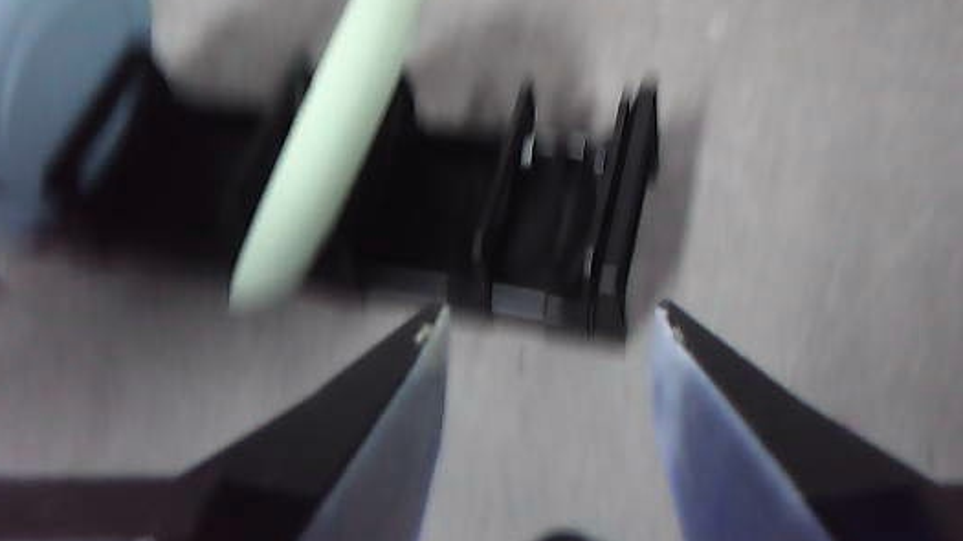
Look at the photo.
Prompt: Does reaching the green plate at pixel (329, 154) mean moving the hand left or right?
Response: Easy: left.

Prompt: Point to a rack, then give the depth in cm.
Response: (538, 230), 45.8 cm

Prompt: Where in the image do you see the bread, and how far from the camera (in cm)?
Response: I can't spot any bread.

